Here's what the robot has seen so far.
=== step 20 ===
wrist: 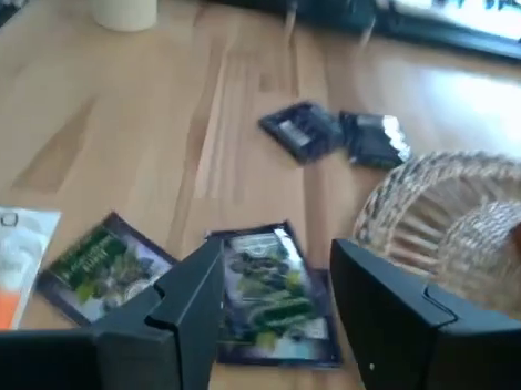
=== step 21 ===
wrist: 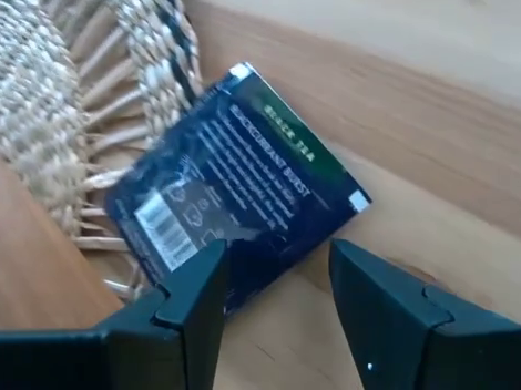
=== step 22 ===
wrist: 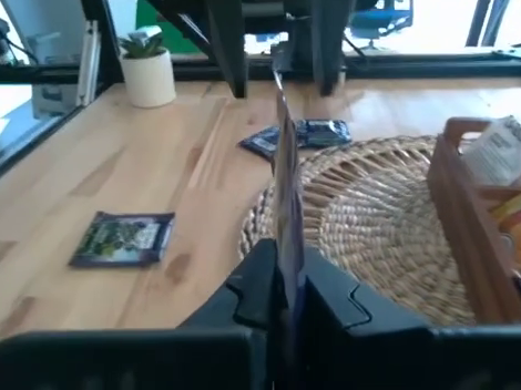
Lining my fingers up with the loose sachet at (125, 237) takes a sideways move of 4.7 in left.
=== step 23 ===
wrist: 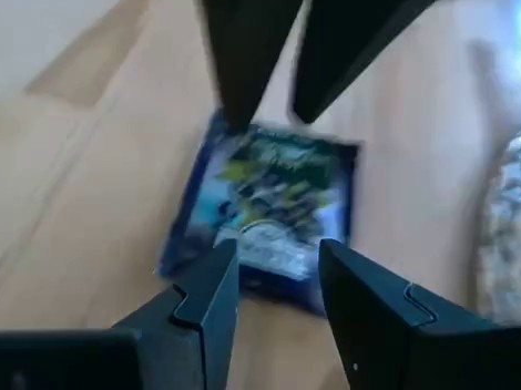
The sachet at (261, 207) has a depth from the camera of 5.5 in.
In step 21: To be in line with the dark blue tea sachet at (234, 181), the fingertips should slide 0.6 in left.
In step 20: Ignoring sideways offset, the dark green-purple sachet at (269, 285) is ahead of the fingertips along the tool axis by 3.9 in.
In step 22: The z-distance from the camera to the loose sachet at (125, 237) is 12.3 in.
